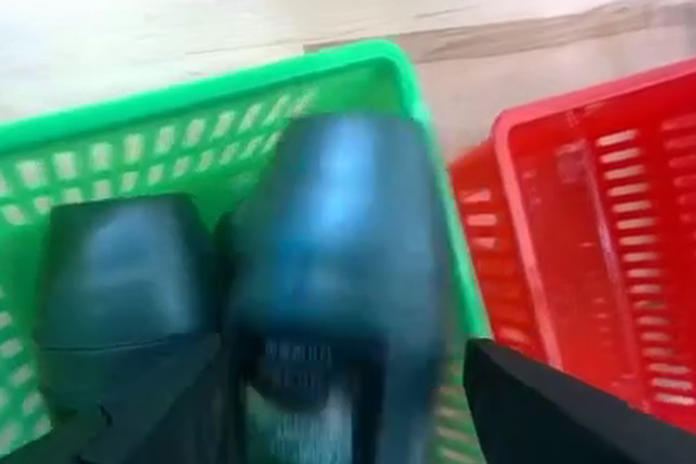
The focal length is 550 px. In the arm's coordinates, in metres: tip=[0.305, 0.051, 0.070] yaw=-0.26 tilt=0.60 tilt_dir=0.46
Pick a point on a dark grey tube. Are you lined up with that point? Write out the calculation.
Dark grey tube: pixel (326, 259)
Where the gripper would land, going straight down: (347, 358)
Gap right in the image ≈ -0.010 m
Gap up in the image ≈ 0.019 m
Image right, in the arm's axes = (cos(yaw), sin(yaw)) = (cos(-0.26), sin(-0.26)) = (0.966, -0.257)
Image up, in the arm's axes = (-sin(yaw), cos(yaw)) = (0.257, 0.966)
Move = gap right · image right + gap up · image up = -0.010 · (0.966, -0.257) + 0.019 · (0.257, 0.966) = (-0.005, 0.021) m
Goal = tip + move = (0.305, 0.051) + (-0.005, 0.021) = (0.300, 0.072) m
Distance to move = √((-0.005)² + 0.021²) = 0.022 m
Lined up (within 0.02 m)? 0.022 ≥ 0.02, so no
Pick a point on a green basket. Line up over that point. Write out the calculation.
Green basket: pixel (93, 125)
Where the gripper would land, going straight down: (347, 358)
Gap right in the image ≈ -0.047 m
Gap up in the image ≈ 0.044 m
Image right, in the arm's axes = (cos(yaw), sin(yaw)) = (cos(-0.26), sin(-0.26)) = (0.966, -0.257)
Image up, in the arm's axes = (-sin(yaw), cos(yaw)) = (0.257, 0.966)
Move = gap right · image right + gap up · image up = -0.047 · (0.966, -0.257) + 0.044 · (0.257, 0.966) = (-0.034, 0.055) m
Goal = tip + move = (0.305, 0.051) + (-0.034, 0.055) = (0.271, 0.106) m
Distance to move = √((-0.034)² + 0.055²) = 0.065 m
Lined up to begin with (within 0.02 m)? 0.065 ≥ 0.02, so no
